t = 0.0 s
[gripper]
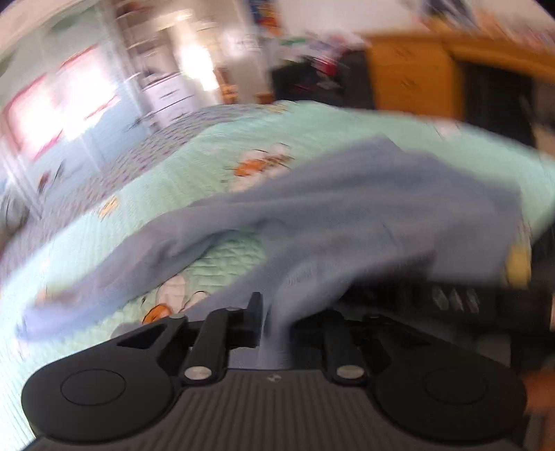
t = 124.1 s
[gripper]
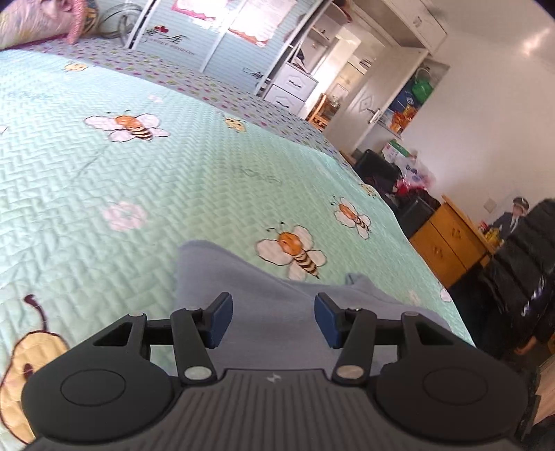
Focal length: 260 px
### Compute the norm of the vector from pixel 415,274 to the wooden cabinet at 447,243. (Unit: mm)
818

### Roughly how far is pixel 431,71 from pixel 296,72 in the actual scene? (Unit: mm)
1550

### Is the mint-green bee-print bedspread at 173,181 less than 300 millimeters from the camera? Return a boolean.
false

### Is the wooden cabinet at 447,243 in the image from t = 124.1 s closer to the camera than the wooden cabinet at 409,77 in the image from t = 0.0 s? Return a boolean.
false

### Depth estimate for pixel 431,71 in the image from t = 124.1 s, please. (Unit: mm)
2008

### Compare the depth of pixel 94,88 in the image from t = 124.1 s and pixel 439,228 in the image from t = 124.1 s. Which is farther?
pixel 439,228 in the image from t = 124.1 s

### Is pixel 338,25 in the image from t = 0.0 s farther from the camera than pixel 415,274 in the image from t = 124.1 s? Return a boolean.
true

